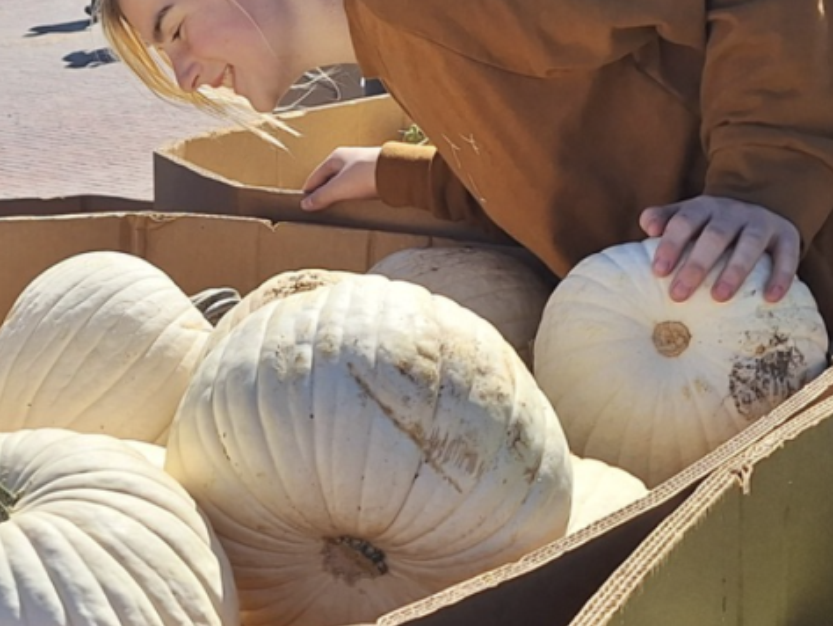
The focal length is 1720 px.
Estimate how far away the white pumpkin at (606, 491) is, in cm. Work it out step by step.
Edge pixels: (572, 492), (647, 492)
True size ~ 9.1 cm
Size in the image = 647 - 572 = 75 px
Distance from the camera = focal length * true size / size in the image = 1720 * 9.1 / 75 = 208.7 cm
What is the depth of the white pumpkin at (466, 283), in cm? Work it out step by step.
Edge pixels: (372, 266), (531, 356)
True size ~ 28.7 cm
Size in the image = sqrt((531 - 372)**2 + (356 - 266)**2) = 183 px
Distance from the camera = focal length * true size / size in the image = 1720 * 28.7 / 183 = 269.7 cm
